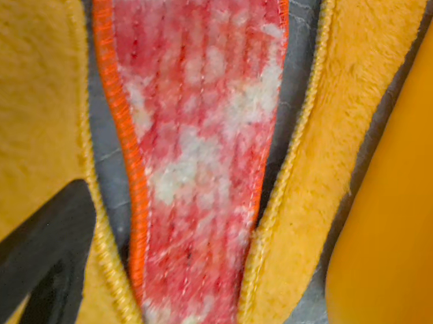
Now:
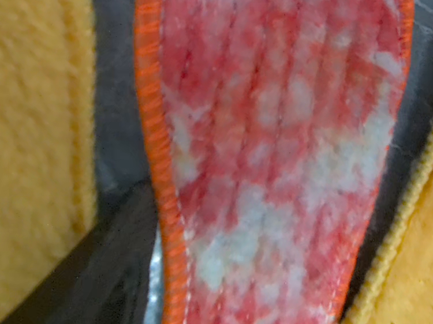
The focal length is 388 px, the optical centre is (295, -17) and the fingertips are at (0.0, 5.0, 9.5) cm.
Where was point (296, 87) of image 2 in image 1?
[211, 55]
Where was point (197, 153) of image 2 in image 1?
[149, 108]
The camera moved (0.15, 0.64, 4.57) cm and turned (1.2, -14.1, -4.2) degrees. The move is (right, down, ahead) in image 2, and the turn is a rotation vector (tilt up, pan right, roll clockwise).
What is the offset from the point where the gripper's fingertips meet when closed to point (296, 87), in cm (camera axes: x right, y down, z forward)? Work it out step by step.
In image 1: (211, 55)
Lens distortion: small, but non-square pixels can throw off triangulation
Estimated depth ≈ 9.6 cm
Right of the camera ≈ 0.0 cm
Down from the camera ≈ 2.4 cm
From the fingertips = (right, down, depth) − fingertips = (0.0, 2.4, 9.6) − (0.0, 5.0, 9.5) = (0.0, -2.6, 0.1) cm
Is that point where the fingertips would close? no
